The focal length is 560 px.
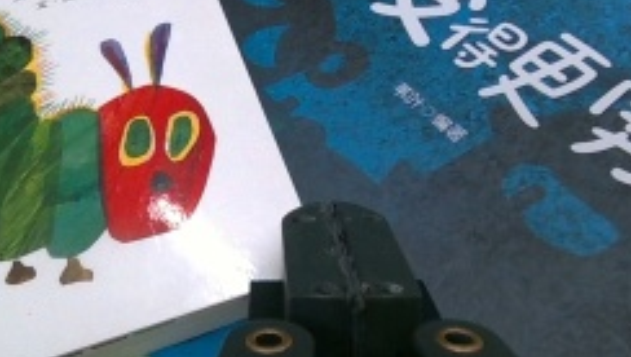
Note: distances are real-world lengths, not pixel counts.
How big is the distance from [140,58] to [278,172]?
53 mm

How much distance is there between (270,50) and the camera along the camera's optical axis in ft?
0.513

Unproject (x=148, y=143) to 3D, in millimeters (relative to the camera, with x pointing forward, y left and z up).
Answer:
(125, 38, 8)

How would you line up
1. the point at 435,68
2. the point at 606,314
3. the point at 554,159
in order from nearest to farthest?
the point at 606,314 → the point at 554,159 → the point at 435,68

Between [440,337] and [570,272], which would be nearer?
[440,337]

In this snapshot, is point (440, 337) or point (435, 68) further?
point (435, 68)

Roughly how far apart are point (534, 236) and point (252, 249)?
2.21 inches

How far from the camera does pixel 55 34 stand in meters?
0.152

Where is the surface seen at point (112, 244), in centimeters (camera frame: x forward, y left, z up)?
(11.0, 4.1, -1.3)

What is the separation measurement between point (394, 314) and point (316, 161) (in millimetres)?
65

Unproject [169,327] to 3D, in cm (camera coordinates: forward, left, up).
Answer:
(10.3, 2.7, -2.8)

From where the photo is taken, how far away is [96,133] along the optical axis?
0.422ft

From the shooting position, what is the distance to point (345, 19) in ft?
0.524

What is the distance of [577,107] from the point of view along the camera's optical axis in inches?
5.18

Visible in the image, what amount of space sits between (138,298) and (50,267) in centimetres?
2.1

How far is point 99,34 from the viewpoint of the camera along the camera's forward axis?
0.150m

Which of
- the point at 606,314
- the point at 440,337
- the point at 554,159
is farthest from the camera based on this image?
the point at 554,159

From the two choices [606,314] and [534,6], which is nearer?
[606,314]

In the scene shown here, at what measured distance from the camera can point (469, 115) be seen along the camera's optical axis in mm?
134

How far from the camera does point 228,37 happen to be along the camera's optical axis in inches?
5.70

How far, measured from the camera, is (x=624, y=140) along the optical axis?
4.91 inches

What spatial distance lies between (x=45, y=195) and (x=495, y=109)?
0.339ft

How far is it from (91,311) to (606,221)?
4.00 inches
